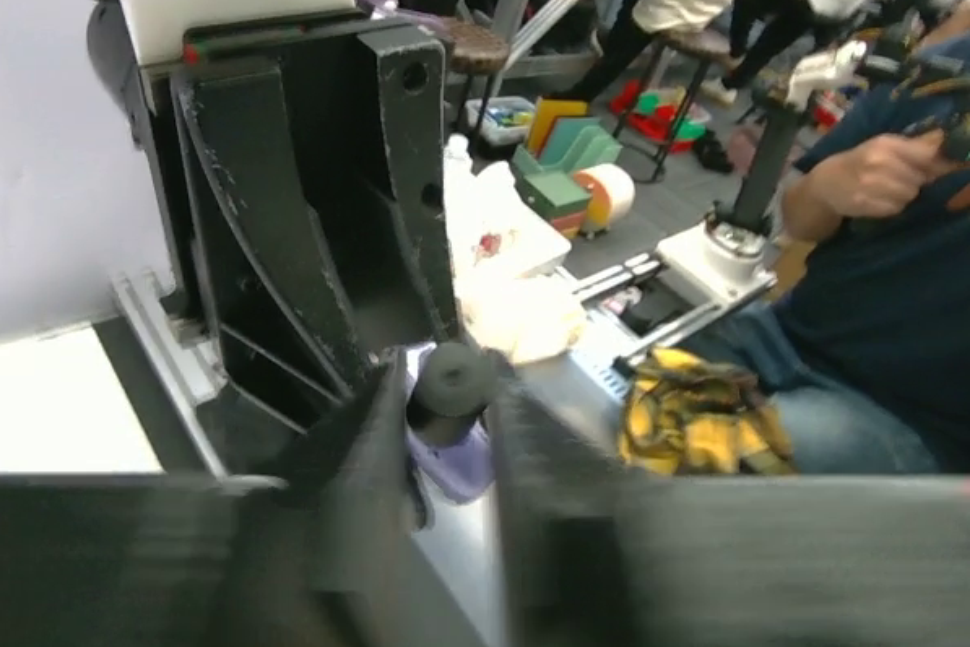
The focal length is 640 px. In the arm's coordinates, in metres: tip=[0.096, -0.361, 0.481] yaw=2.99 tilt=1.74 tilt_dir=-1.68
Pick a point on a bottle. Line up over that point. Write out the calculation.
Bottle: pixel (452, 381)
Spot straight below the gripper: below the image
Gap right in the image ≈ -0.002 m
Gap up in the image ≈ -0.019 m, after correcting for the viewing angle (in raw pixels, the point is above the landing spot)
Image right, in the arm's axes = (cos(yaw), sin(yaw)) = (cos(2.99), sin(2.99)) = (-0.989, 0.151)
Image up, in the arm's axes = (-sin(yaw), cos(yaw)) = (-0.151, -0.989)
Move = gap right × image right + gap up × image up = -0.002 × (-0.989, 0.151) + (-0.019) × (-0.151, -0.989) = (0.005, 0.018) m
Target = tip + move = (0.096, -0.361) + (0.005, 0.018) = (0.101, -0.343) m
Length of the move = √(0.005² + 0.018²) = 0.019 m
Lined up before the move (within 0.02 m)? 0.019 < 0.02, so yes
